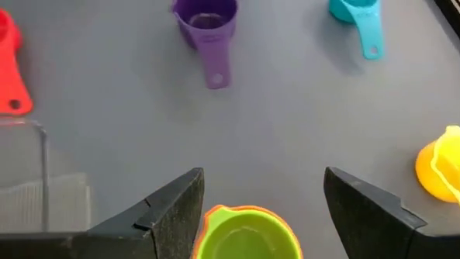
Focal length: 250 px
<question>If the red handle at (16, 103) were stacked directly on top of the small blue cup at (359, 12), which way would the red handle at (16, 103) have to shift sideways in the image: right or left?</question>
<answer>Right</answer>
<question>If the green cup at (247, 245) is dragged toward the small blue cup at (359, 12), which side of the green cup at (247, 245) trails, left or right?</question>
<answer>Left</answer>
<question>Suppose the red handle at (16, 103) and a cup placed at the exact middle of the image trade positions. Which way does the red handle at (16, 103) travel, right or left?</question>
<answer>Right</answer>
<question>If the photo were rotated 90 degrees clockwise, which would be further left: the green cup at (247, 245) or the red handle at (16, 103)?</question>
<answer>The green cup</answer>
